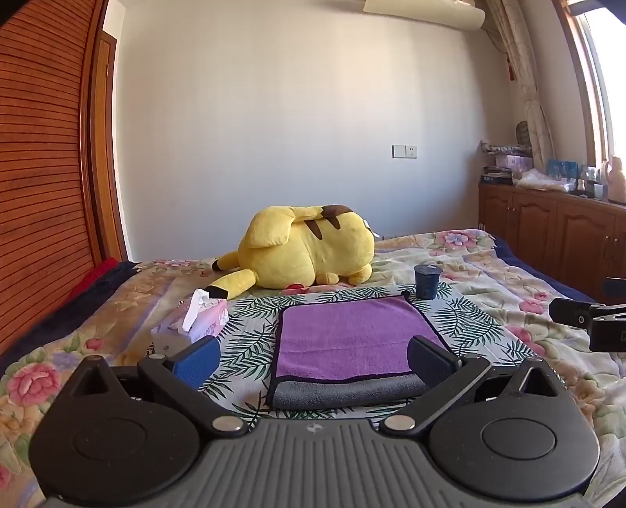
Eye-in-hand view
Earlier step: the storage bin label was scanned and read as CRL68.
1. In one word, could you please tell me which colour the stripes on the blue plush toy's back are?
Yellow
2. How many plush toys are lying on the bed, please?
One plush toy
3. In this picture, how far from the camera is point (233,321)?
0.579 metres
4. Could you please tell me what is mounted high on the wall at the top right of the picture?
An air conditioner
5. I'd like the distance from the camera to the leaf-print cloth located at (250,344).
0.499 metres
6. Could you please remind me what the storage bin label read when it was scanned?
CRL68
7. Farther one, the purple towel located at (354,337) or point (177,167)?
point (177,167)
